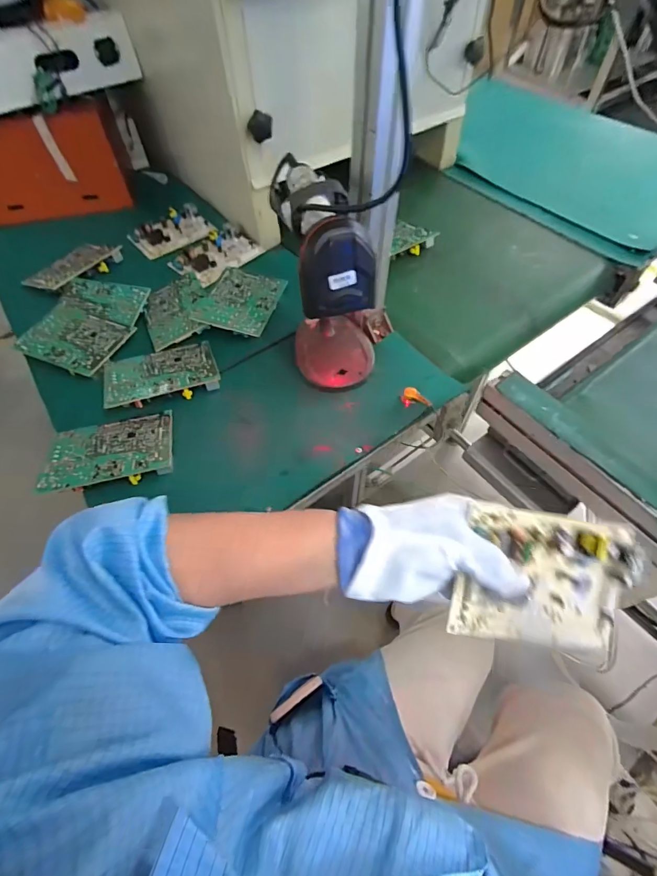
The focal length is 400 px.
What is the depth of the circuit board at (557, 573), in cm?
30.3
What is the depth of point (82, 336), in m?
0.561
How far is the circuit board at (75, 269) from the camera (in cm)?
67.3
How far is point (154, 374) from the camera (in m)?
0.517
